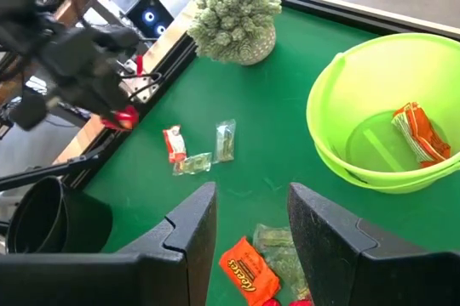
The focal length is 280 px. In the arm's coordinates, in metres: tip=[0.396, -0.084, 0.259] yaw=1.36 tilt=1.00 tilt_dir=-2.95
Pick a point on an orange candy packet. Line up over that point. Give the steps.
Orange candy packet: at (243, 263)
Spot straight below the gripper: (367, 268)
Gap right in the image: about -0.142 m
Gap up in the image: about 0.013 m
Image right, in the arm's axes = (cos(yaw), sin(yaw)) = (cos(1.36), sin(1.36)) = (0.209, 0.978)
Image up, in the arm's axes = (-sin(yaw), cos(yaw)) = (-0.978, 0.209)
Move = gap right * image right + gap up * image up = -0.142 * (0.209, 0.978) + 0.013 * (-0.978, 0.209) = (-0.042, -0.136) m
New position = tip + move = (0.396, -0.084) + (-0.042, -0.136) = (0.354, -0.220) m
Length of the move = sqrt((-0.042)^2 + (-0.136)^2) = 0.142 m
Lined up before the move (within 0.02 m)? 0.142 >= 0.02, so no
